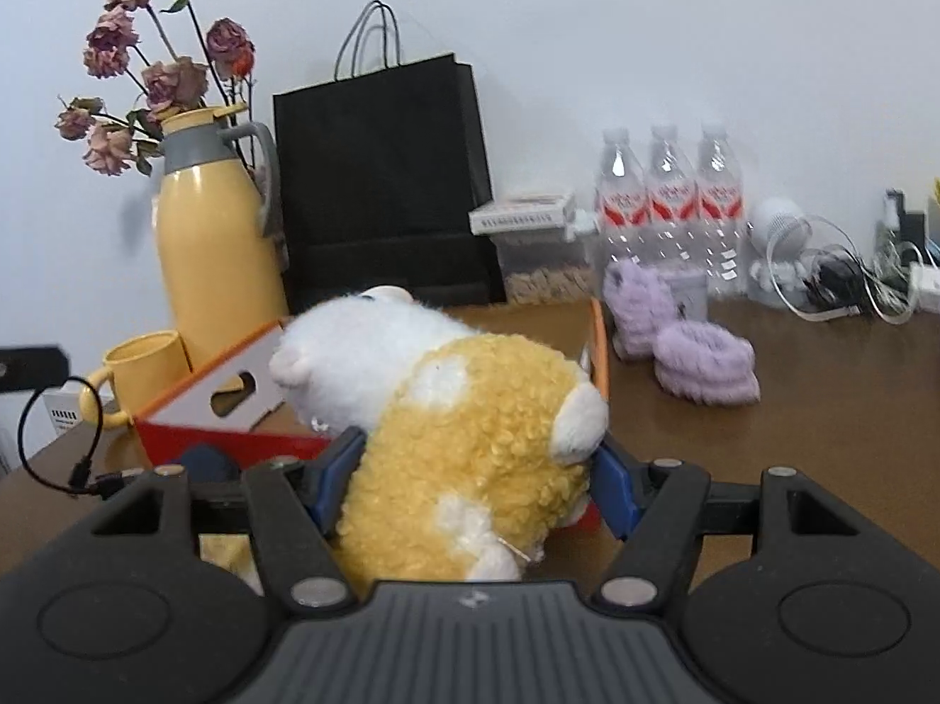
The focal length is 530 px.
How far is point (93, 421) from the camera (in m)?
0.43
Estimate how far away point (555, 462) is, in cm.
11.8
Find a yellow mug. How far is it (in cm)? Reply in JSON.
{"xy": [150, 362], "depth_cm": 46.4}
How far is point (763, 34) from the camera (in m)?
0.55
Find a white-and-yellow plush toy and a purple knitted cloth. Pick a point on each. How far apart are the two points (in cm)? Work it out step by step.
White-and-yellow plush toy: pixel (485, 429), depth ≈ 11.7 cm
Purple knitted cloth: pixel (635, 292), depth ≈ 47.1 cm
Gap across the image ≈ 15.1 cm
Depth gap = 47.1 - 11.7 = 35.4 cm
Total distance = √(gap across the image² + depth gap²) = √(15.1² + 35.4²) = 38.5 cm
